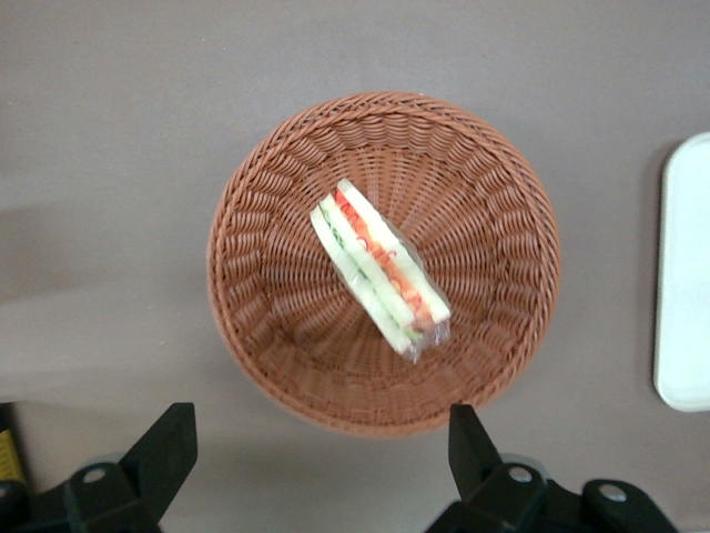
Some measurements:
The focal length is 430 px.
(1) how far from the round reddish-brown basket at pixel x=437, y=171 are the gripper tips right now
Solution: 0.271 m
